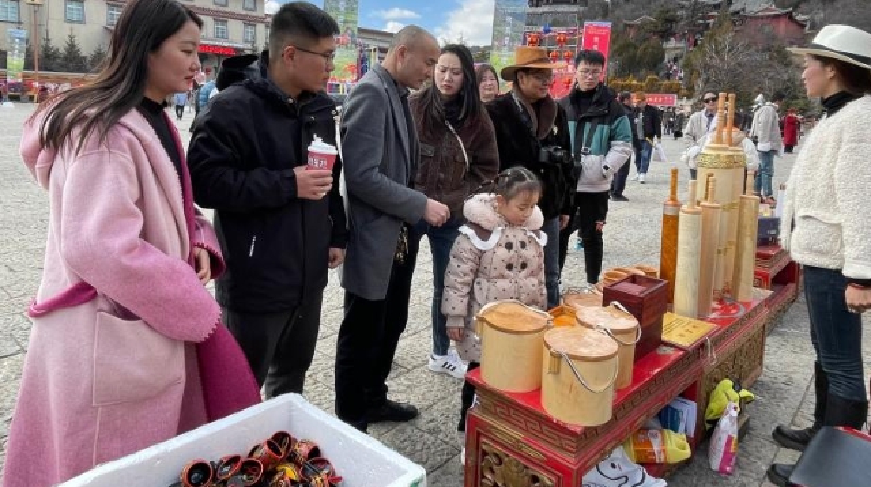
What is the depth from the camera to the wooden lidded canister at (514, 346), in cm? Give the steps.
Edges: (514, 300), (514, 393)
Actual size parallel to the image plane ≈ 28.4 cm
Size in the image = 393 − 300 = 93 px
Focal length ≈ 620 px
Depth = focal length × actual size / size in the image = 620 × 28.4 / 93 = 189.3 cm
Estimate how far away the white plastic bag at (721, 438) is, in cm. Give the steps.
Edges: (729, 402), (721, 474)
Actual size parallel to the image plane ≈ 28.4 cm
Size in the image = √((729 − 721)² + (474 − 402)²) = 72 px
Depth = focal length × actual size / size in the image = 620 × 28.4 / 72 = 244.6 cm
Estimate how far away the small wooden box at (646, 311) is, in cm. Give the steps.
Edges: (635, 273), (635, 360)
Actual size parallel to the image plane ≈ 30.7 cm
Size in the image = 360 − 273 = 87 px
Depth = focal length × actual size / size in the image = 620 × 30.7 / 87 = 218.8 cm
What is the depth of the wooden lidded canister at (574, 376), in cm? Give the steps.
Edges: (579, 325), (579, 426)
Actual size parallel to the image plane ≈ 28.2 cm
Size in the image = 426 − 325 = 101 px
Depth = focal length × actual size / size in the image = 620 × 28.2 / 101 = 173.1 cm
